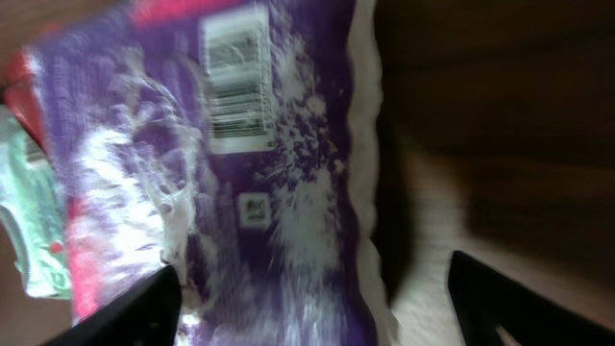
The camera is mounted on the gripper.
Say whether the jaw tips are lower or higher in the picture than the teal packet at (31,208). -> Lower.
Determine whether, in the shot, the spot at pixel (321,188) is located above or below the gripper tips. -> Above.
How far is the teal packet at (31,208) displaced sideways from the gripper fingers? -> 0.142 meters to the left.
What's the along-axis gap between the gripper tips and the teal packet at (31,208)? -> 0.065 meters.
